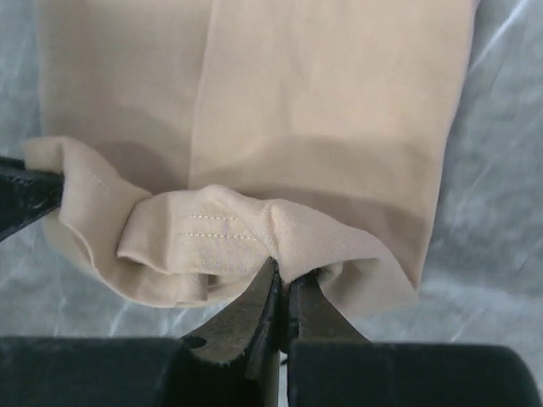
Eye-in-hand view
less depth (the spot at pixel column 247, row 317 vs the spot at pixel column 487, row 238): The spot at pixel column 247, row 317
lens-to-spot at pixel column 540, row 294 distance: 7.2 inches
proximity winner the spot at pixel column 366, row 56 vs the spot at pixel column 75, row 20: The spot at pixel column 366, row 56
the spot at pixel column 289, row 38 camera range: 7.2 inches
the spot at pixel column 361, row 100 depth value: 7.1 inches
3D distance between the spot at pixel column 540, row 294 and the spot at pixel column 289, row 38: 6.6 inches
